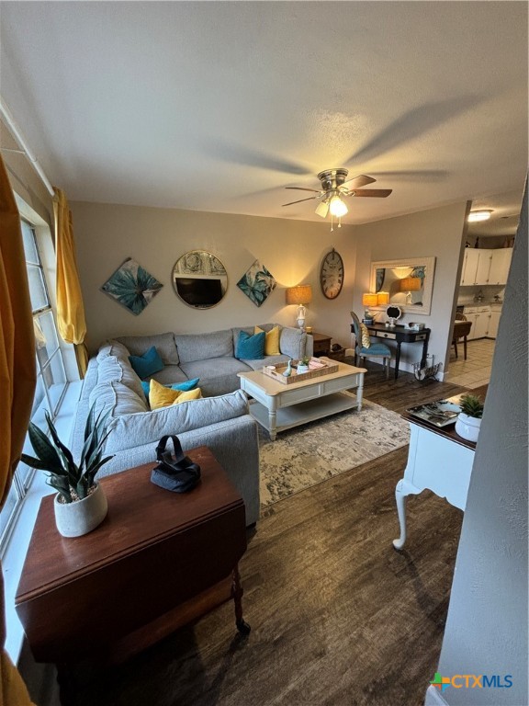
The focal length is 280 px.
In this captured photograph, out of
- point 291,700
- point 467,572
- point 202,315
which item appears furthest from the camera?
point 202,315

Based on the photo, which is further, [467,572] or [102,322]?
[102,322]

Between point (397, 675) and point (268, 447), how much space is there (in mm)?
1665

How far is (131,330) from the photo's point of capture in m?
3.84

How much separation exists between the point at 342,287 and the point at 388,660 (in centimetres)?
499

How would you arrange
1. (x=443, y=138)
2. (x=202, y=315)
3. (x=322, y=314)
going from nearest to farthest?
(x=443, y=138), (x=202, y=315), (x=322, y=314)

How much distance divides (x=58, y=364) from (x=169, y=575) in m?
2.62

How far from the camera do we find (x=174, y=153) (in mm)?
2152

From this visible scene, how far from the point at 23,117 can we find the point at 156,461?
2.04 meters

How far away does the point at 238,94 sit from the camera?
1486 millimetres

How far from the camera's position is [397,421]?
307cm

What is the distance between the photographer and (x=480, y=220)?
451 cm

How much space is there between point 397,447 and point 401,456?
0.14m

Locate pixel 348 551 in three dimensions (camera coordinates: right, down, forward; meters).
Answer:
(0.49, 1.16, 1.66)

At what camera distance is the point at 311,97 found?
1532 mm

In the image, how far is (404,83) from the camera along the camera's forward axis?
4.66 feet

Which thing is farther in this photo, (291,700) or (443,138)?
(443,138)

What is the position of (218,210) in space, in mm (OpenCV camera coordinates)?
(-645, -1987, 3930)

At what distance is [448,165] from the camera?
8.11 feet

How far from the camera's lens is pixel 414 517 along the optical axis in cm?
190

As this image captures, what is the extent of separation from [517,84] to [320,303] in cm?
382

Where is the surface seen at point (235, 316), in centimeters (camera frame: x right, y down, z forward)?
(-46, -58, 448)

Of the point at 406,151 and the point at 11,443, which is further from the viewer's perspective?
the point at 406,151
